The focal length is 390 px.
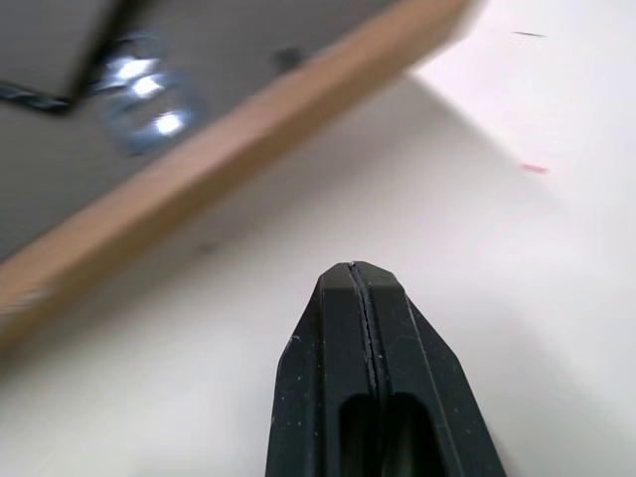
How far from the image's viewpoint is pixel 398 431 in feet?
0.194

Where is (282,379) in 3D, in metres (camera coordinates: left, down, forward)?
(0.005, 0.023, 0.064)

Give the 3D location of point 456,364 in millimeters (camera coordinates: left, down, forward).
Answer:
(-24, 21, 64)

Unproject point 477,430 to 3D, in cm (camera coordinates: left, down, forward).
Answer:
(-2.3, 2.7, 5.5)

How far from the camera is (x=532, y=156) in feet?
0.440

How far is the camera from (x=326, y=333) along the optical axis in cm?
6.6

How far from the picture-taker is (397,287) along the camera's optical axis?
0.247 feet

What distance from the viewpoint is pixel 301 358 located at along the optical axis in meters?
0.066

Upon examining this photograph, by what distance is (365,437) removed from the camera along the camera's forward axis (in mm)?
60

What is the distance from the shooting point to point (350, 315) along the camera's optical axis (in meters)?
0.069

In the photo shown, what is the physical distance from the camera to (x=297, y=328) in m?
0.073

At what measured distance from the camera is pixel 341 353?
0.063 metres
